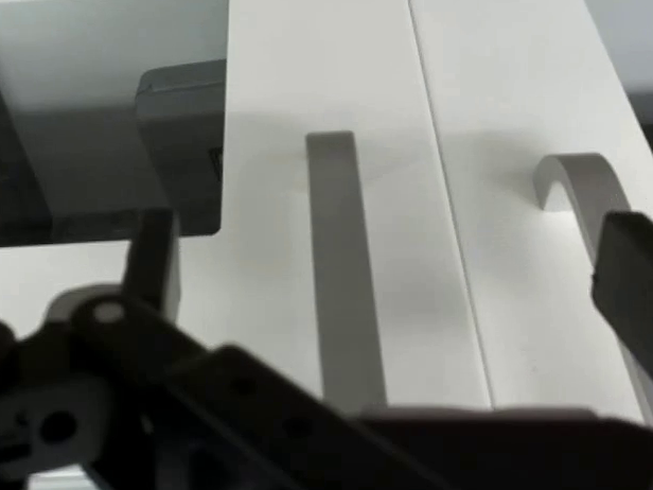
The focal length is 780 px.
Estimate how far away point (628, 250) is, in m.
0.15
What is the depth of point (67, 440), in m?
0.12
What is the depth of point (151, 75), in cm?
44.3
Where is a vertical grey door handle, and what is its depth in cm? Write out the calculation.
Pixel: (340, 252)
Opposite edges: (314, 275), (370, 269)
Apparent span = √((370 − 314)² + (275 − 269)²) = 56 px
Real span ≈ 1.3 cm
Distance from the camera = focal length × real span / apparent span = 780 × 1.3 / 56 = 18.1 cm
